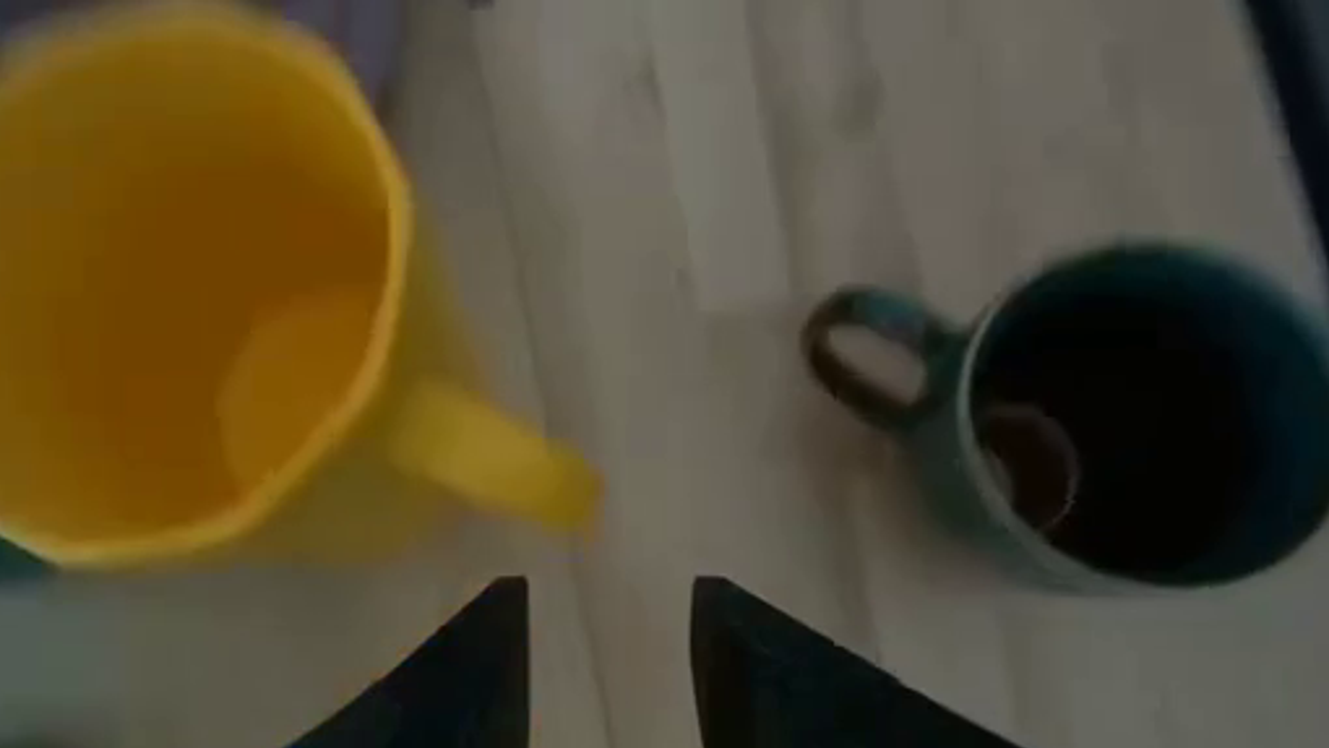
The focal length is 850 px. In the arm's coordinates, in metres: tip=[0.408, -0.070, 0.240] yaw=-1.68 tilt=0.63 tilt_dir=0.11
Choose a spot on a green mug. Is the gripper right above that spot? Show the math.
Green mug: at (1124, 431)
Where the gripper would land: (669, 677)
Error right in the picture ≈ 0.163 m
Error up in the picture ≈ 0.081 m
Picture right, in the arm's axes = (cos(yaw), sin(yaw)) = (cos(-1.68), sin(-1.68)) = (-0.109, -0.994)
Picture up, in the arm's axes = (-sin(yaw), cos(yaw)) = (0.994, -0.109)
Move = error right · picture right + error up · picture up = 0.163 · (-0.109, -0.994) + 0.081 · (0.994, -0.109) = (0.063, -0.171) m
Goal = tip + move = (0.408, -0.070) + (0.063, -0.171) = (0.471, -0.241) m
Length of the move = √(0.063² + (-0.171)²) = 0.182 m
Lined up (within 0.02 m)? 0.182 ≥ 0.02, so no
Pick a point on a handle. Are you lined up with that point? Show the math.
Handle: at (465, 444)
Where the gripper would land: (669, 677)
Error right in the picture ≈ -0.026 m
Error up in the picture ≈ 0.030 m
Picture right, in the arm's axes = (cos(yaw), sin(yaw)) = (cos(-1.68), sin(-1.68)) = (-0.109, -0.994)
Picture up, in the arm's axes = (-sin(yaw), cos(yaw)) = (0.994, -0.109)
Move = error right · picture right + error up · picture up = -0.026 · (-0.109, -0.994) + 0.030 · (0.994, -0.109) = (0.033, 0.023) m
Goal = tip + move = (0.408, -0.070) + (0.033, 0.023) = (0.441, -0.047) m
Length of the move = √(0.033² + 0.023²) = 0.040 m
Lined up (within 0.02 m)? 0.040 ≥ 0.02, so no
